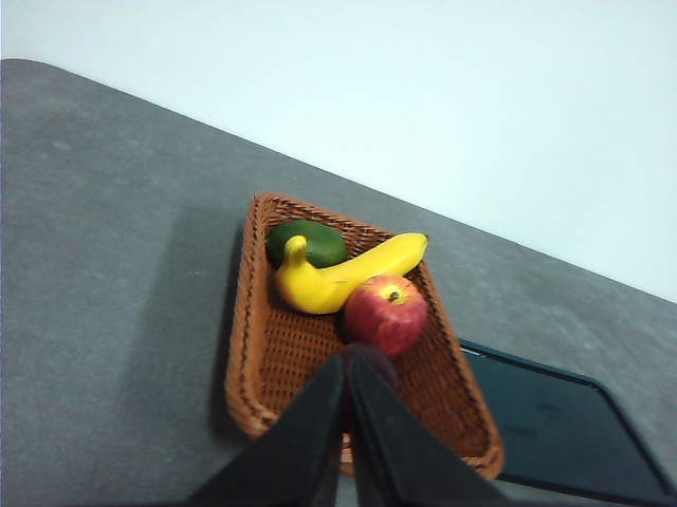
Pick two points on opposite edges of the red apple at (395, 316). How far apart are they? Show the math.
Actual size ~ 7.0 cm
Edge pixels: (348, 298), (425, 328)
Apparent size = sqrt((425 - 348)**2 + (328 - 298)**2) = 83 px
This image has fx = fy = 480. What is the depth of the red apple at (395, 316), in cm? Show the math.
Depth = focal length * actual size / apparent size = 480 * 7.0 / 83 = 40.5 cm
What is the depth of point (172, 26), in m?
0.630
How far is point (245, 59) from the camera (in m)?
0.662
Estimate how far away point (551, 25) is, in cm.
67.8
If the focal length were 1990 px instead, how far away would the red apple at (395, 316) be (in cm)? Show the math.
Depth = focal length * actual size / apparent size = 1990 * 7.0 / 83 = 167.8 cm
